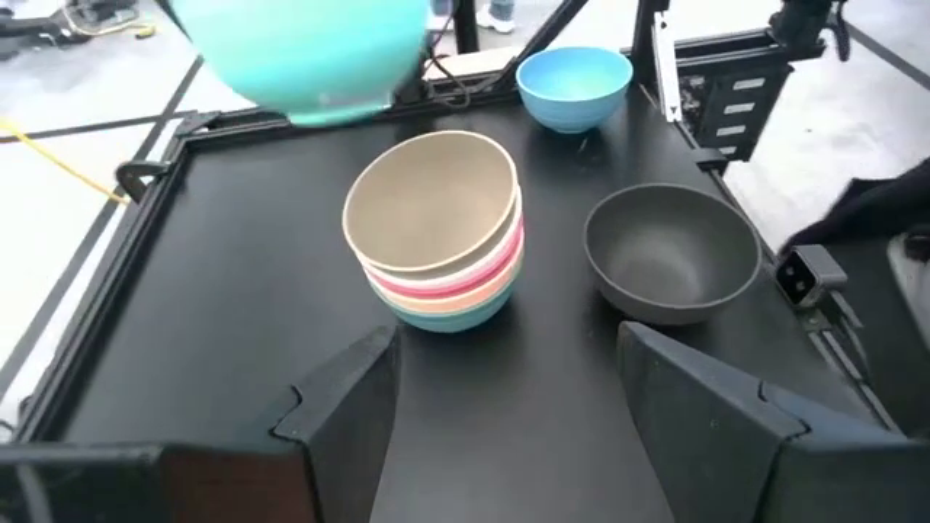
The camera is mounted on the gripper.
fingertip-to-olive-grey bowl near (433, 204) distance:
34.9 centimeters.
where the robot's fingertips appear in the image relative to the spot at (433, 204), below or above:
Below.
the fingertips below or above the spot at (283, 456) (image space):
Above.
